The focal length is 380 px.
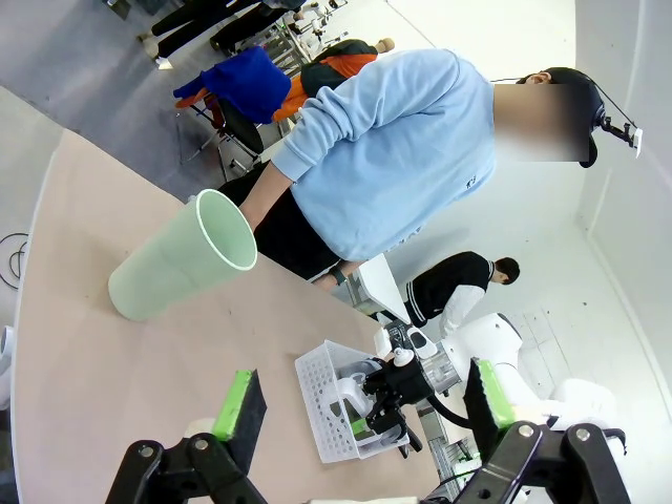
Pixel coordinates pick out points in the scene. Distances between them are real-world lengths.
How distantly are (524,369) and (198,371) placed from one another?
11.260 feet

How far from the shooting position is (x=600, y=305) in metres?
3.051

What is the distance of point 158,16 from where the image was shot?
2.608 meters

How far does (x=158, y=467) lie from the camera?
8.8 centimetres

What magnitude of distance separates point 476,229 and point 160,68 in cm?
318.3

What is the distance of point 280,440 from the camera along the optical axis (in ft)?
1.697

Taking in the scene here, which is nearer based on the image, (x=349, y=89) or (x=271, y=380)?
(x=271, y=380)

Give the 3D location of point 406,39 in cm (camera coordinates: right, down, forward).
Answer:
(66.3, -243.5, 344.9)

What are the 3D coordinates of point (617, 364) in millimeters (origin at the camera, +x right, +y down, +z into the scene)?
(2514, 862, 2774)

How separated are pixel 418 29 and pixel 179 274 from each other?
4.073 metres

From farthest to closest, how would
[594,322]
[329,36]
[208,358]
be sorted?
[329,36] > [594,322] > [208,358]

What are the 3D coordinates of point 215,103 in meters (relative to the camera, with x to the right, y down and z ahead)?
(-0.878, -1.148, 2.330)

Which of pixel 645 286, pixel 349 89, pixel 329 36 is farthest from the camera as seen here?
pixel 329 36

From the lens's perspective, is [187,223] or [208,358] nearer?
[187,223]

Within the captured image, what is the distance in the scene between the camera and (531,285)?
11.398 ft

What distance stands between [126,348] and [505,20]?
152.96 inches

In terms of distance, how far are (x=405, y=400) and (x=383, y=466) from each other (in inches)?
10.46

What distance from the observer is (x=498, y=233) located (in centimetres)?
364.3

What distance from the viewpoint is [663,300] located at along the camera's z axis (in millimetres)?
2382

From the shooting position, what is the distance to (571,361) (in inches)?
118.33

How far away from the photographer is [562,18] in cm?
251.1

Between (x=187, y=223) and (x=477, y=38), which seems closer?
(x=187, y=223)

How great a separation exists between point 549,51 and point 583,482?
12.336 feet
